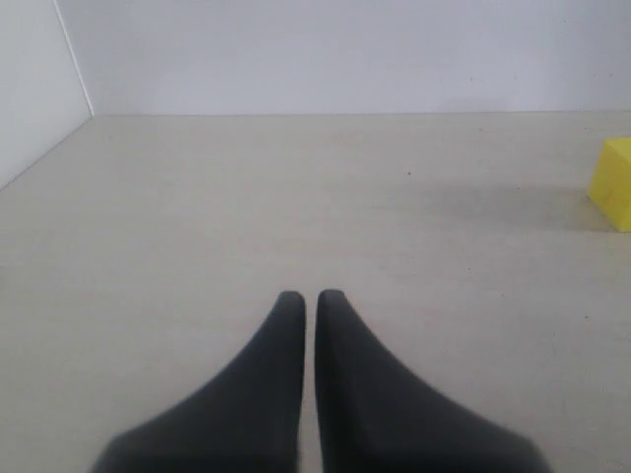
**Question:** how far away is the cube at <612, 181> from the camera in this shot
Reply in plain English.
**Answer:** In this image, the depth of the cube at <612, 181> is roughly 42.6 cm.

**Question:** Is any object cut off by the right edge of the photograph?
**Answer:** Yes, one is cut off.

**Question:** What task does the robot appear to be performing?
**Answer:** Possibly approaching a yellow block

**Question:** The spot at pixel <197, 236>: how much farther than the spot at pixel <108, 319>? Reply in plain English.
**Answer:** The camera's distance to the spot at pixel <197, 236> is greater than its distance to the spot at pixel <108, 319> by 8.5 cm.

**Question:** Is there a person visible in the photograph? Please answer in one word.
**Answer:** No

